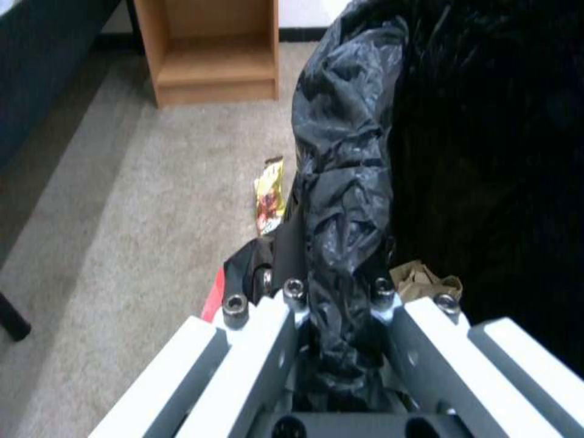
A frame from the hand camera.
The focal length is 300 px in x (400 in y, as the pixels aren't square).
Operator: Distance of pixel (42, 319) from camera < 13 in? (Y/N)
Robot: N
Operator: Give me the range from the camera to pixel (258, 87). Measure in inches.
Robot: around 37.5 in
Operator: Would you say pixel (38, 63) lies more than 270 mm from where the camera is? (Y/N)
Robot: Y
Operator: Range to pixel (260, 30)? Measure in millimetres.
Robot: around 1098 mm
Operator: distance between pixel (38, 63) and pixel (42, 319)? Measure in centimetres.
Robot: around 33.6 cm
